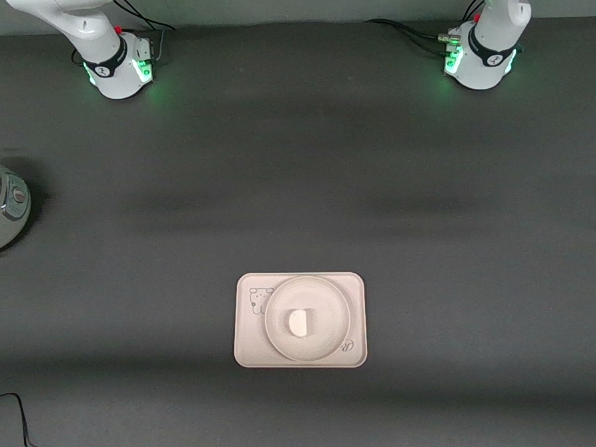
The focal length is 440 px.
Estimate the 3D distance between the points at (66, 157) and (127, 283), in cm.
42.2
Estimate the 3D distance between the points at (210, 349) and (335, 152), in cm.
59.9
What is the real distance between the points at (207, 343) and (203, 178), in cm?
42.9
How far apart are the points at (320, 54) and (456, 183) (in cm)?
54.4
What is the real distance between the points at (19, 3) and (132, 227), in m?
0.557
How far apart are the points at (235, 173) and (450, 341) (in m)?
0.676
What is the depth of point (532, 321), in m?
0.999
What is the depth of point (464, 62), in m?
1.186
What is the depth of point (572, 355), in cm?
97.0
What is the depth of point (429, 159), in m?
1.155
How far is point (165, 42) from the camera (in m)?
1.325
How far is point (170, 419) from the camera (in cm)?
96.1
